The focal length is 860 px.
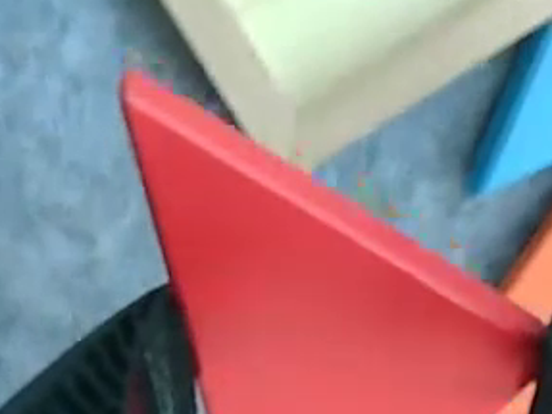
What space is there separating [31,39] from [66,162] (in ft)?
0.077

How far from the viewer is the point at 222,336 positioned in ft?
0.393

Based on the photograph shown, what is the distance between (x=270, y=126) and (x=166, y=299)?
50mm

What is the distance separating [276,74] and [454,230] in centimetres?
5.0

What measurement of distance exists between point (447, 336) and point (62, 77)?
0.086 meters

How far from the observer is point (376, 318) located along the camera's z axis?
0.115 metres

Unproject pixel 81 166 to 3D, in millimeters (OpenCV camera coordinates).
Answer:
(-37, -8, 164)

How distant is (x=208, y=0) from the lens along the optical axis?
15.4cm

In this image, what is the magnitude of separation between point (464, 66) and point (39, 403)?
0.100m

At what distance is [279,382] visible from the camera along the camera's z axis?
124mm

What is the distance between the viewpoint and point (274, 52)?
0.160 m

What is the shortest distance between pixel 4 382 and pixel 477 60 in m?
0.110

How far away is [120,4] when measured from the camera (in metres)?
0.156

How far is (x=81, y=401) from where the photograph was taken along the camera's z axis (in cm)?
10.0

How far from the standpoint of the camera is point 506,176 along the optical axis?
167 mm

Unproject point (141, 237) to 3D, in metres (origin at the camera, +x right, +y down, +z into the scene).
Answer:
(-0.026, 0.006, 0.169)

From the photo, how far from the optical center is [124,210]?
167 mm

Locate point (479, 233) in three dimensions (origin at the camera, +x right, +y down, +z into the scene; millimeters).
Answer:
(42, 5, 177)
